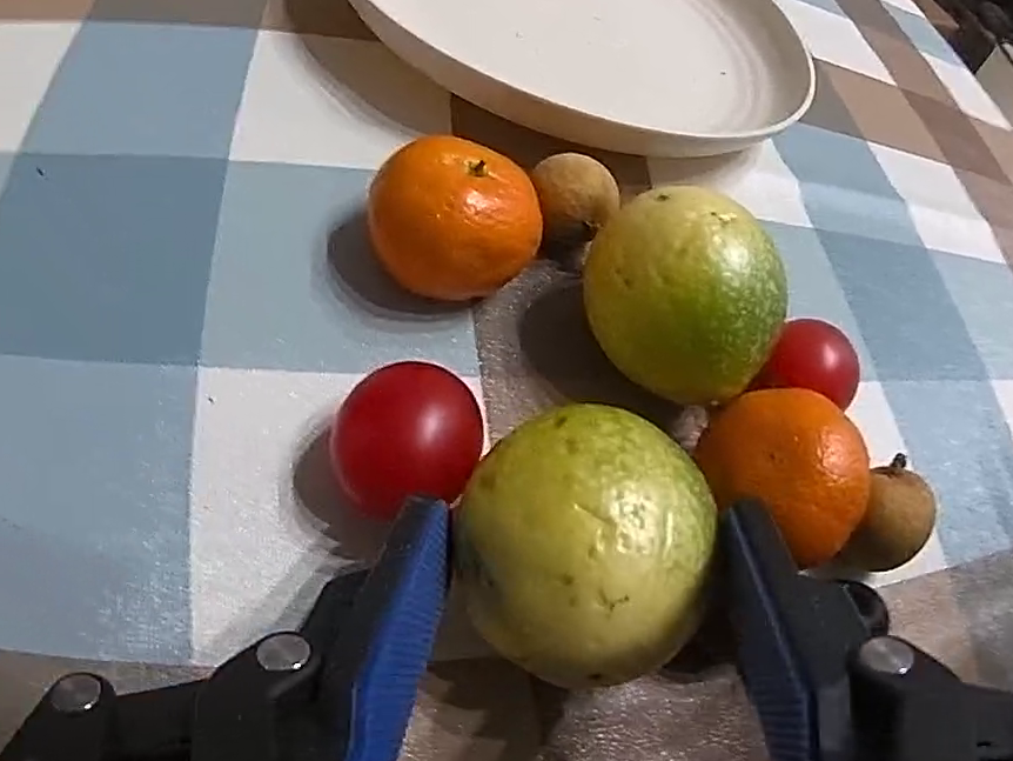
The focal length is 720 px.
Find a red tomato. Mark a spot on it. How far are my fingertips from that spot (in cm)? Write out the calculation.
Where the fingertips would meet: at (585, 515), depth ≈ 13.1 cm
Red tomato: at (407, 436), depth ≈ 12.4 cm
Ahead = object depth - fingertip depth = 12.4 - 13.1 = -0.7 cm
Right of the fingertips ≈ -3.2 cm
Down from the fingertips ≈ -1.5 cm
Distance = sqrt(ahead^2 + right^2 + down^2) = sqrt((-0.7)^2 + (-3.2)^2 + (-1.5)^2) = 3.6 cm
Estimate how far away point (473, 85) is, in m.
0.192
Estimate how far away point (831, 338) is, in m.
0.177
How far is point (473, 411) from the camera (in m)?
0.135
